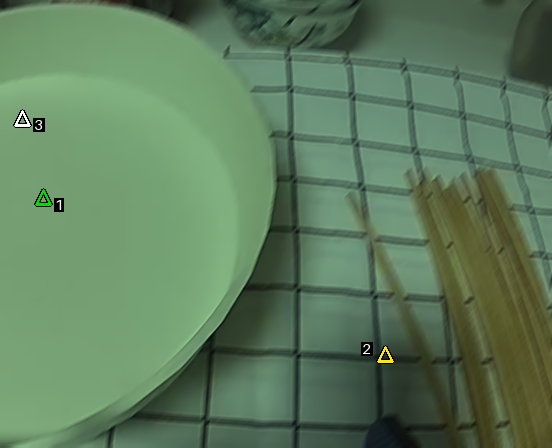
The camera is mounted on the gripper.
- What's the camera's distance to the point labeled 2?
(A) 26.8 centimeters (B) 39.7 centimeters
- A
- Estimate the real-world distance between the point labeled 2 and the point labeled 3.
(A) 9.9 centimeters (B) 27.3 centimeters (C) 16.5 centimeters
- B
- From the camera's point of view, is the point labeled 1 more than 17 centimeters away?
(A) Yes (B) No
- A
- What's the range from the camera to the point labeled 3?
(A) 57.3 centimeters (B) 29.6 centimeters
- B
